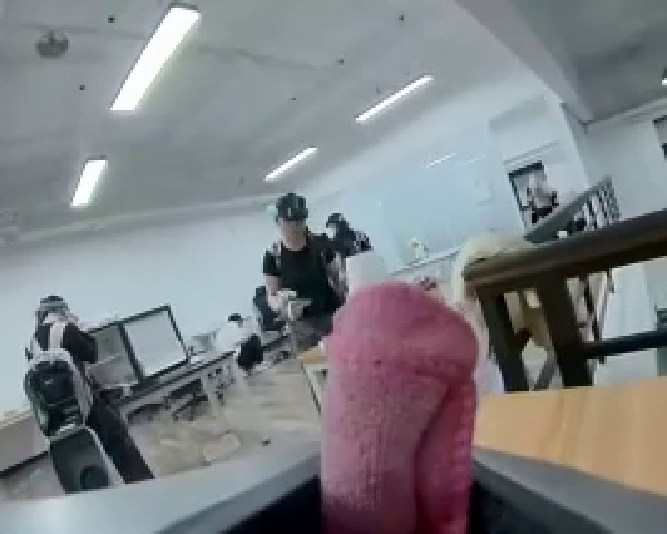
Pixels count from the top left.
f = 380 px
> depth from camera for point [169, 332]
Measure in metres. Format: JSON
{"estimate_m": 2.62}
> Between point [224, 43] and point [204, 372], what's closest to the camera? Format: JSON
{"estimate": "point [204, 372]"}
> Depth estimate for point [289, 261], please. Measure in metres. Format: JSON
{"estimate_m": 1.85}
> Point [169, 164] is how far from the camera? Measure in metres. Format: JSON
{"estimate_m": 5.77}
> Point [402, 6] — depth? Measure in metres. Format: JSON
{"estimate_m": 3.61}
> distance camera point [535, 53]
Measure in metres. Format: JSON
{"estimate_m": 2.38}
